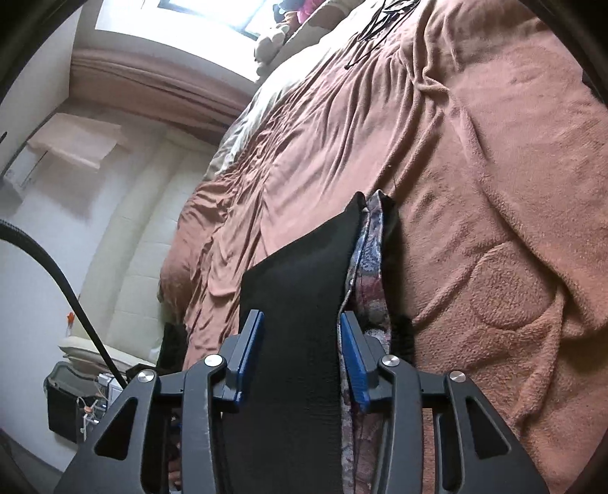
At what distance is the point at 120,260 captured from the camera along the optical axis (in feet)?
3.23

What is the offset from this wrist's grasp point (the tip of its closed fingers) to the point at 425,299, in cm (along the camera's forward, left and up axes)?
(1.5, -8.1, 1.1)

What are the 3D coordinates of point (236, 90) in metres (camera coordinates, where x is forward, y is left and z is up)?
(1.241, 0.425, 1.107)

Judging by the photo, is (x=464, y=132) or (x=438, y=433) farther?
(x=464, y=132)

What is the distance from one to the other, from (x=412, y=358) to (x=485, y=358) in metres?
0.05

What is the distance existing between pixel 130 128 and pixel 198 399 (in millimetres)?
1710

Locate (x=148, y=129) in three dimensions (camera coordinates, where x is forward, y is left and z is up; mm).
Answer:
(1261, 1094, 935)

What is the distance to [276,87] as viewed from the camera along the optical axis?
0.80 m

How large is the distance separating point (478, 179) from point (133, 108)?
1886 mm

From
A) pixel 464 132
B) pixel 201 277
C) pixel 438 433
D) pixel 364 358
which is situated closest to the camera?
pixel 438 433

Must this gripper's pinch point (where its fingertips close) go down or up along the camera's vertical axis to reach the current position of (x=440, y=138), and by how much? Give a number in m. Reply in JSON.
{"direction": "up", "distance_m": 0.133}

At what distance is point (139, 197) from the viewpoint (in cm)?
113.3

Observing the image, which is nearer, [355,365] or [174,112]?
[355,365]

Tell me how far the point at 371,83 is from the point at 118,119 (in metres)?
1.68

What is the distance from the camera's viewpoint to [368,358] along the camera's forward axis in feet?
0.27

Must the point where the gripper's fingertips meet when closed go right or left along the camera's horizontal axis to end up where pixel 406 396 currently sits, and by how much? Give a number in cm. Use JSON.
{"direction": "right", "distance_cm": 3.1}

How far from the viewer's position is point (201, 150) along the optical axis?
56.36 inches

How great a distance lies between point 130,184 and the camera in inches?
44.51

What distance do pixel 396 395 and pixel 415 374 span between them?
0.040ft

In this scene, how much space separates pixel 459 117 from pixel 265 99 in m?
0.93

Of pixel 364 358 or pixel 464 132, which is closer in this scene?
pixel 364 358

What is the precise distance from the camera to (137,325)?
3.015 feet

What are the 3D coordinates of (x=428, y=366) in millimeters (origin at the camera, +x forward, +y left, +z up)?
(127, -81, -68)

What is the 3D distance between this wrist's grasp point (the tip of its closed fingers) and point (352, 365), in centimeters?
4.7

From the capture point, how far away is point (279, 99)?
2.247ft

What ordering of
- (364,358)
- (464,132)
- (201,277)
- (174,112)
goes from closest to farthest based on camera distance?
(364,358), (464,132), (201,277), (174,112)

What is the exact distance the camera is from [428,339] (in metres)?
0.13
